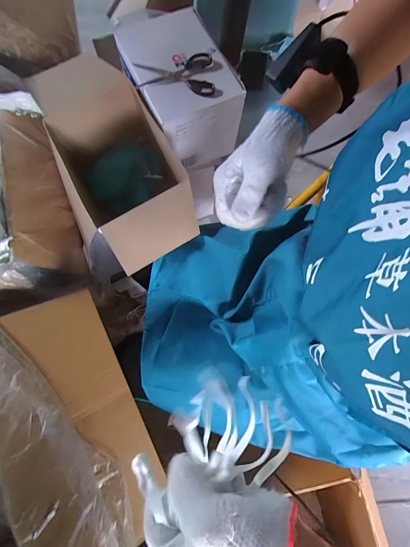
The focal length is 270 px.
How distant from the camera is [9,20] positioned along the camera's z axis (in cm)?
55.0

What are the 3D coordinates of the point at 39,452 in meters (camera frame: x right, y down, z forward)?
(-0.236, 0.255, 0.381)

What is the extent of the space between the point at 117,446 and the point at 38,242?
0.37m

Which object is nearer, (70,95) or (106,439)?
(106,439)

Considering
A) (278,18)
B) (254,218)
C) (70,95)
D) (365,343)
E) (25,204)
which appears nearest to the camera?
(365,343)

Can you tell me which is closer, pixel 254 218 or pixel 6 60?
pixel 254 218

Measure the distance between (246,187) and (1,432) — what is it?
1.536 ft

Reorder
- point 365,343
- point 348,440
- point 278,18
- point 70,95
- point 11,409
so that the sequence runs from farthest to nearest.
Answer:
point 278,18
point 70,95
point 11,409
point 348,440
point 365,343

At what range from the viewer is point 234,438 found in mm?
239

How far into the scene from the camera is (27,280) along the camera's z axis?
0.47 m

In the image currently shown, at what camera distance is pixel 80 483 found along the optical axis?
383 mm

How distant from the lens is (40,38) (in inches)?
23.65

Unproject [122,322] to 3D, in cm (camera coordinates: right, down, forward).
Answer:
(-29.6, 17.6, 96.0)

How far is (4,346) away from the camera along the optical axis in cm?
41.6

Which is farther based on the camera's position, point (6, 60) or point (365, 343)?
point (6, 60)

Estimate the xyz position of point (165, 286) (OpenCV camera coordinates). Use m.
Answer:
(-0.078, 0.026, 0.530)

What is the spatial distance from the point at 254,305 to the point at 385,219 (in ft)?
0.99

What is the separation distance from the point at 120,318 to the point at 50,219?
0.51 metres

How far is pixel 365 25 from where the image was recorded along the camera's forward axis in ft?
0.92

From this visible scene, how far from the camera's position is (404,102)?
18.9cm

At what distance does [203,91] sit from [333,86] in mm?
340

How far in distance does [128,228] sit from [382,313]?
0.42 m

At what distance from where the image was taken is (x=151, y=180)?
0.68 meters
